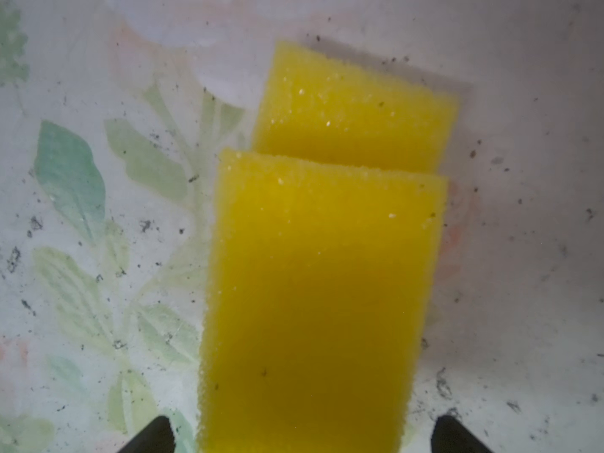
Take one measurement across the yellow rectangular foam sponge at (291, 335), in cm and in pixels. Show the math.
Real size ≈ 6.8 cm
Edge pixels: (205, 325), (418, 351)
Size in the image = √((418 − 205)² + (351 − 325)²) = 215 px
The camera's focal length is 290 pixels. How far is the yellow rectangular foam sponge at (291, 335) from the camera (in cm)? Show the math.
Distance from the camera = focal length × real size / size in the image = 290 × 6.8 / 215 = 9.2 cm
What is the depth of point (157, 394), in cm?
14.5
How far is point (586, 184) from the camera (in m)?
0.12
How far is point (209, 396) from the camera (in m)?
0.10
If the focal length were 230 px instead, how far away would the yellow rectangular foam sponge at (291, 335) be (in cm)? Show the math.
Distance from the camera = focal length × real size / size in the image = 230 × 6.8 / 215 = 7.3 cm
